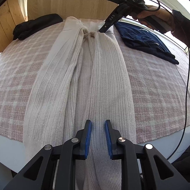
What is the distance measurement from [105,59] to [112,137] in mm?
149

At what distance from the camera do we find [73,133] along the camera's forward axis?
12.1 cm

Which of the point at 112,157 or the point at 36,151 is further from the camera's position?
the point at 36,151

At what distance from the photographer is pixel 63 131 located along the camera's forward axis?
117 mm

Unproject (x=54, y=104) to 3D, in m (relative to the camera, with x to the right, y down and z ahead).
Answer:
(-0.064, 0.015, 0.129)

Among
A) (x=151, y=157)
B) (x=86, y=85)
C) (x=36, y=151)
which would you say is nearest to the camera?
(x=151, y=157)

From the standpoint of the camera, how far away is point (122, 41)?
0.277 m

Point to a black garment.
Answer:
(36, 26)

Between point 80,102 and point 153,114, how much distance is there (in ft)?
0.490

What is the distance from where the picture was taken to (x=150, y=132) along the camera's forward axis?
13.6 cm

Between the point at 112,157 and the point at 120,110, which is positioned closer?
the point at 112,157

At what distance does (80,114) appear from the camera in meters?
0.137

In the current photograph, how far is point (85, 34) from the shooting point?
0.783 ft

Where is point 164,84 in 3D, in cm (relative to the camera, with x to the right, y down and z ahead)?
(19.7, -3.2, 19.9)

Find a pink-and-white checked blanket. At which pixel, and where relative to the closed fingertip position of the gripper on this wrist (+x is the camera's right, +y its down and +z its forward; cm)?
(154, 82), offset (15.2, -7.5, 6.8)

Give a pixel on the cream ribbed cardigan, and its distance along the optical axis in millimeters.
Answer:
(84, 76), 171 millimeters

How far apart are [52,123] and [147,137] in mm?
165

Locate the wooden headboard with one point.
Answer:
[72,8]

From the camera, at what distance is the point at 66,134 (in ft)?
0.382

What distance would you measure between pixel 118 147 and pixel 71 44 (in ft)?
0.766

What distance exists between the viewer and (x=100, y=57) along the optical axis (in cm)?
17.7

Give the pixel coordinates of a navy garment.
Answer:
(146, 42)
